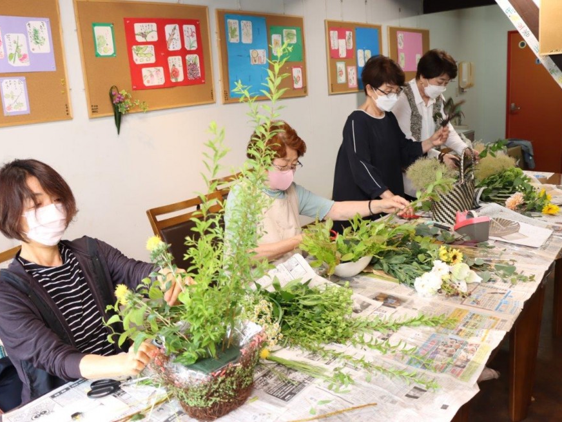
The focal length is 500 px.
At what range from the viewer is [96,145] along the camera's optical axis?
332 cm

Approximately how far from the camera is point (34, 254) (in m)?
1.57

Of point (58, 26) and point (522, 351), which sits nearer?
point (522, 351)

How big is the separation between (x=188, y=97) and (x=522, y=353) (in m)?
2.89

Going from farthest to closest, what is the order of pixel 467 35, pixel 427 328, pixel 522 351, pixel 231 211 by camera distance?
1. pixel 467 35
2. pixel 522 351
3. pixel 427 328
4. pixel 231 211

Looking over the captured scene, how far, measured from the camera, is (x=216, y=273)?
1.15 meters

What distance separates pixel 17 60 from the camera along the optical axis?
287 cm

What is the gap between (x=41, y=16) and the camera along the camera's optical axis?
9.68 feet

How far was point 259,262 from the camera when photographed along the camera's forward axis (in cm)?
113

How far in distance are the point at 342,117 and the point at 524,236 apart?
3.60 metres

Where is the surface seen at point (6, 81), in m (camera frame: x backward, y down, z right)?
(-2.85, -0.74, -1.57)

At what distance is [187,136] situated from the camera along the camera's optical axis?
12.9 ft

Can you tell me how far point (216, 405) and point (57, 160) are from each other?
8.24ft

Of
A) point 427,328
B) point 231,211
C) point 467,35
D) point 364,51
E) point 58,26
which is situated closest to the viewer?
point 231,211

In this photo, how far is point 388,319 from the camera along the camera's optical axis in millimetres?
1528

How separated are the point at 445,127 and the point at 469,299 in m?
1.83

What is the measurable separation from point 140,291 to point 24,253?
437 millimetres

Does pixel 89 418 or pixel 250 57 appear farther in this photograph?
pixel 250 57

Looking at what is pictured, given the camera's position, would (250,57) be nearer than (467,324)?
No

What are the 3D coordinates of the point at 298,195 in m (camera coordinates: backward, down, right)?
(-2.40, -0.07, 0.08)

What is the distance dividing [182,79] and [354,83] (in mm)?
2528

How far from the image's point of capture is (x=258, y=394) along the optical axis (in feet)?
3.97

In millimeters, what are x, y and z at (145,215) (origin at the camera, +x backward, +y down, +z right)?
(-3673, 36, -1002)
